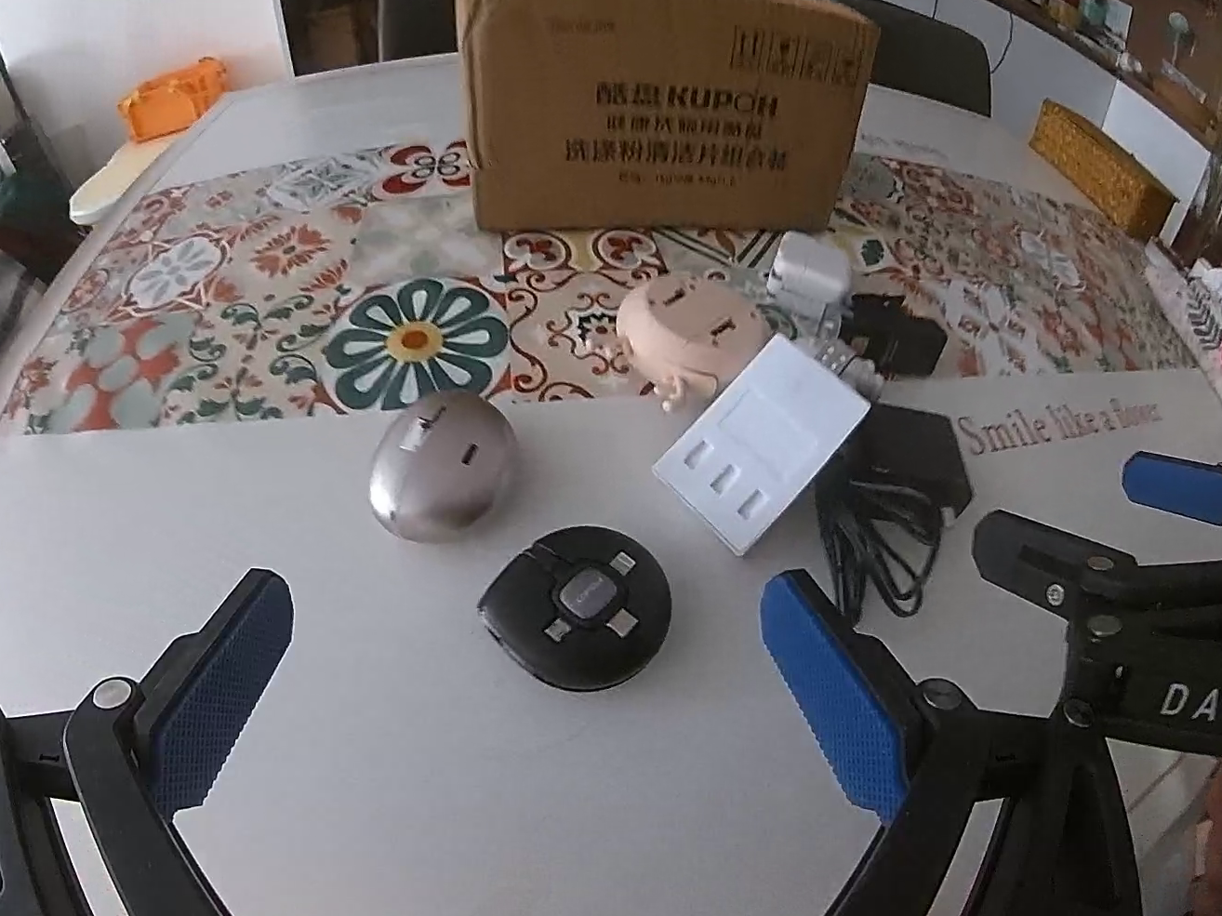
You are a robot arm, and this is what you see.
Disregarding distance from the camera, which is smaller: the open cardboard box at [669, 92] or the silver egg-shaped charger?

the silver egg-shaped charger

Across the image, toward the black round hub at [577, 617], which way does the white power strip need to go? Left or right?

left

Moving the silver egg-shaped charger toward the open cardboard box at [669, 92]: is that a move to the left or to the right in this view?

right

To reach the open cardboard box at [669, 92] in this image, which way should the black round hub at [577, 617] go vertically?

up

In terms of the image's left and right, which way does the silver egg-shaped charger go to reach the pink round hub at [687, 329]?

right

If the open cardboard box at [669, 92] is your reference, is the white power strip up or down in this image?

down

